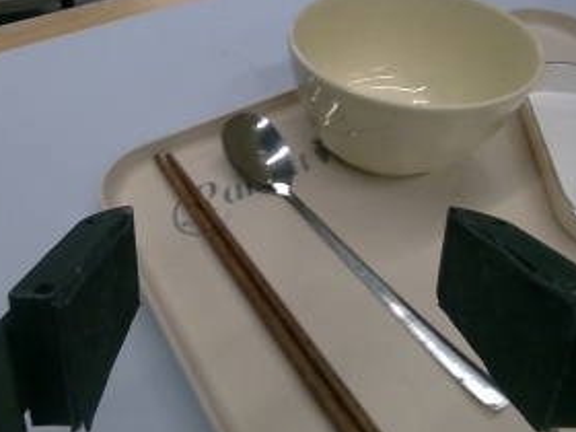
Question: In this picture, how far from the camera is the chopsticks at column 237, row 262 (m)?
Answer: 0.208 metres.

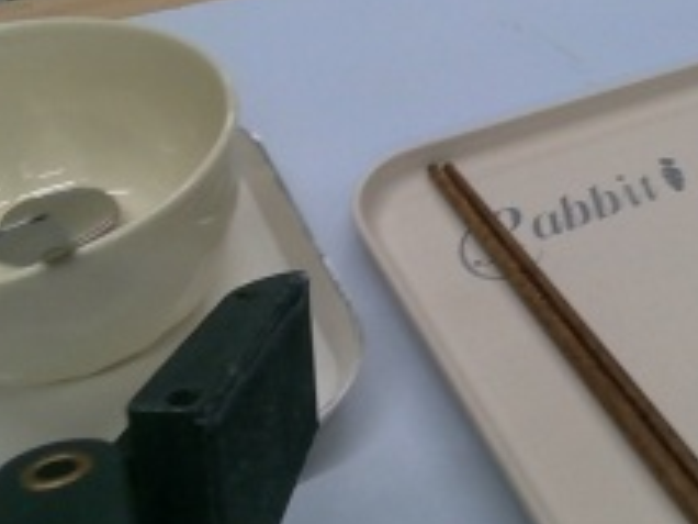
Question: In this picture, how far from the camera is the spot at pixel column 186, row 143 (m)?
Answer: 0.245 metres.

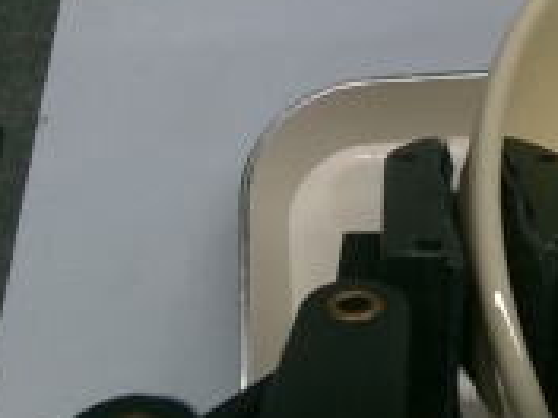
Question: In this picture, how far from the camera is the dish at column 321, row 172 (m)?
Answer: 0.170 metres.

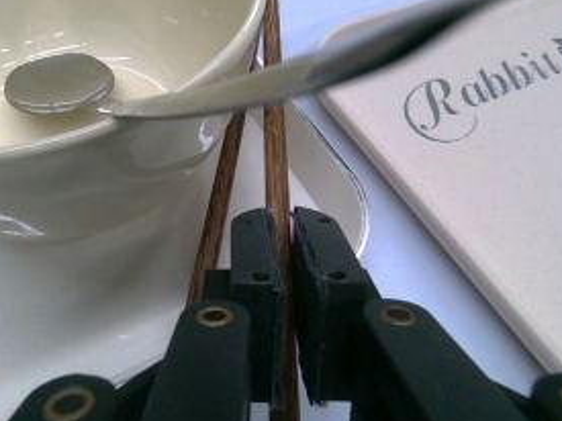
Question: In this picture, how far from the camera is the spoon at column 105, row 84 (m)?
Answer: 0.153 metres.

